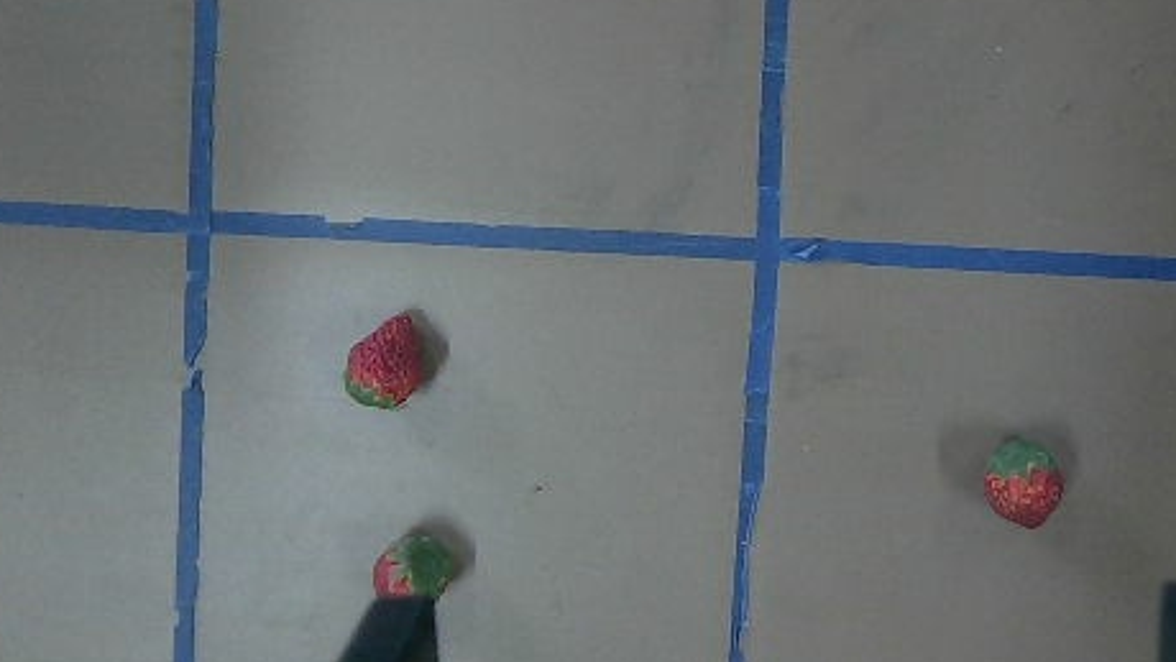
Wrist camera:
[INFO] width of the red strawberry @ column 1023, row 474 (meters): 0.031
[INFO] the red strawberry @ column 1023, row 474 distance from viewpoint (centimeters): 48.0
